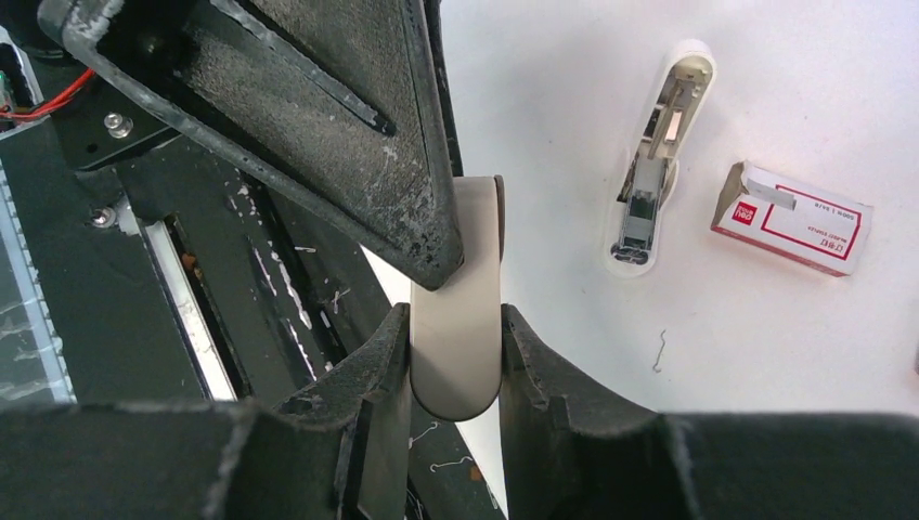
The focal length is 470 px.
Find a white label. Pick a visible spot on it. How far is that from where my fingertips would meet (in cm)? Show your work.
Where the fingertips would meet: at (457, 314), depth: about 14.9 cm
White label: at (791, 217), depth: about 23.2 cm
Forward = object depth - fingertip depth = 23.2 - 14.9 = 8.3 cm
Right of the fingertips: about 16.6 cm
Down from the fingertips: about -3.9 cm
Straight-line distance = sqrt(forward^2 + right^2 + down^2) = sqrt(8.3^2 + 16.6^2 + (-3.9)^2) = 19.0 cm
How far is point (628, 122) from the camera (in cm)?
26.6
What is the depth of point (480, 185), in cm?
12.0
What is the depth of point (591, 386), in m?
0.09
